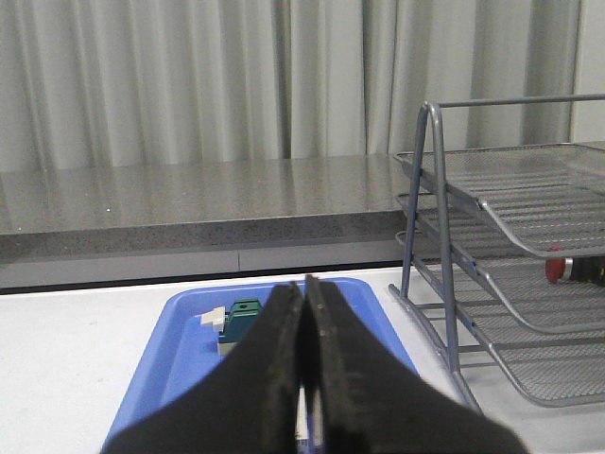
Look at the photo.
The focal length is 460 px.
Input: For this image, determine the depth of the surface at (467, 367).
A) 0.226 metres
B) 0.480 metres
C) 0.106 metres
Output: B)
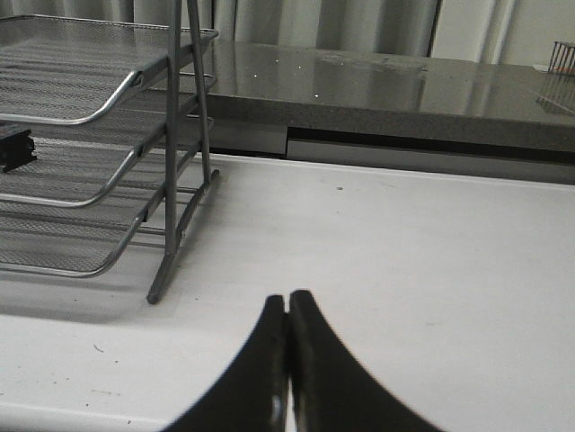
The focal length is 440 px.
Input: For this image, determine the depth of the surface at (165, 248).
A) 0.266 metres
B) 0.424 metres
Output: B)
